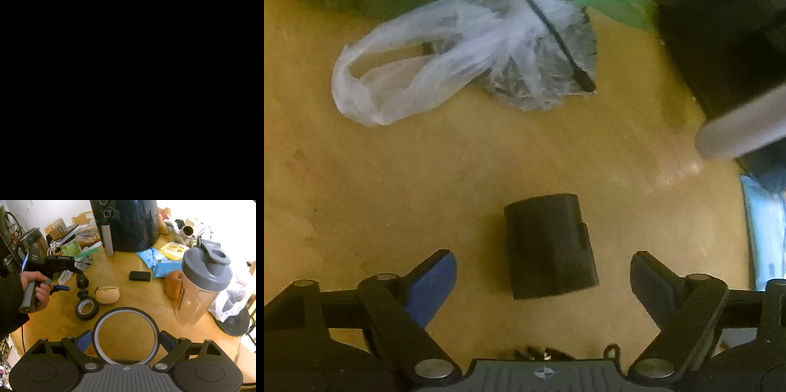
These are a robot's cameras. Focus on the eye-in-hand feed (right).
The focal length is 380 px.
Across, is the black cylinder at (550, 247) bigger than 2 cm? yes
